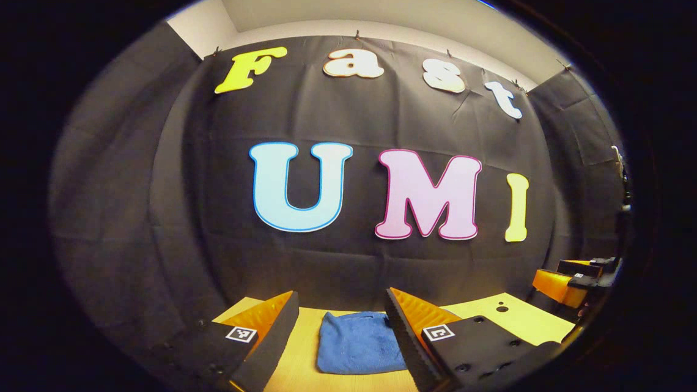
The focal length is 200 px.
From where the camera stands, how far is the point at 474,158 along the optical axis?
1.720 feet

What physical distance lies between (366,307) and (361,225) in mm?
322

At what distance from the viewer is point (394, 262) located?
0.546 meters

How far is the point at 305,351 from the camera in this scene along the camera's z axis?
315 mm

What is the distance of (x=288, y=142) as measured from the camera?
0.552 m

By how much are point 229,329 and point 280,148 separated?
55.8 cm

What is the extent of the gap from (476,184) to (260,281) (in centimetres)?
79.9

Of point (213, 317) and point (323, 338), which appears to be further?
point (213, 317)

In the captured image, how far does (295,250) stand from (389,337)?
400mm

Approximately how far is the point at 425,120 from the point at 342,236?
483 millimetres

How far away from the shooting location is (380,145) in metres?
0.546

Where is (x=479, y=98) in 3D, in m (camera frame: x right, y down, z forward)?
(0.504, -0.434, 0.534)

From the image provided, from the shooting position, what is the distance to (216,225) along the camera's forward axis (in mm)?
566

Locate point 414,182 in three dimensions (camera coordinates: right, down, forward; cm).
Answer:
(18.7, -4.5, 53.4)

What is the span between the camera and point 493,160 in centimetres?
51.0

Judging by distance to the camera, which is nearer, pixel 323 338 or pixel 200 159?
pixel 323 338

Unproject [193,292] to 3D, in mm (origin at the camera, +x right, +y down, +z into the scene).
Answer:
(-597, 410, 483)

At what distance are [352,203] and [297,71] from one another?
0.575 metres

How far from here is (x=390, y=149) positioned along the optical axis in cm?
54.4

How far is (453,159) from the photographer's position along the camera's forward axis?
532 millimetres
